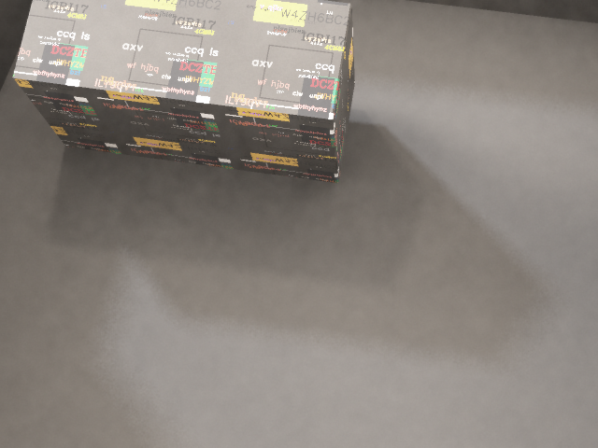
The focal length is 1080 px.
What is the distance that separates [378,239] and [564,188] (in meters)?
0.115

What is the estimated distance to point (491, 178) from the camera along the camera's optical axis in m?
0.626

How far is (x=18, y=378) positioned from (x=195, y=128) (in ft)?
0.521

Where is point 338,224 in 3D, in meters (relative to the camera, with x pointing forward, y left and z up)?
(0.609, -0.022, 0.000)

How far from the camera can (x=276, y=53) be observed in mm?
544

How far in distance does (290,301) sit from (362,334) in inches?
1.71

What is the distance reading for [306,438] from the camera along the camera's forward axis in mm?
536

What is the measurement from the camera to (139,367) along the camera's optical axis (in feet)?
1.836

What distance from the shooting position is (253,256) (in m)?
0.598

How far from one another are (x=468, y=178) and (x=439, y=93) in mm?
67

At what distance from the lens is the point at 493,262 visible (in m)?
0.593

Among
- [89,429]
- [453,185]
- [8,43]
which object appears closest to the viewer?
[89,429]

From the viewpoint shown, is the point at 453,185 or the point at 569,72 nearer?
the point at 453,185

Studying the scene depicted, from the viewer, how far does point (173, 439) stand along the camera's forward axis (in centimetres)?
53.7

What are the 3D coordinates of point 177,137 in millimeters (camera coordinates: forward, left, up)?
(596, 67, 48)

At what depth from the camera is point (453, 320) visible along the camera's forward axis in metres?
0.573

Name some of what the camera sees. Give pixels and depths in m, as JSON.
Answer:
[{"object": "box", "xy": [196, 80], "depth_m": 0.543}]

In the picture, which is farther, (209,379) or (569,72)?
(569,72)
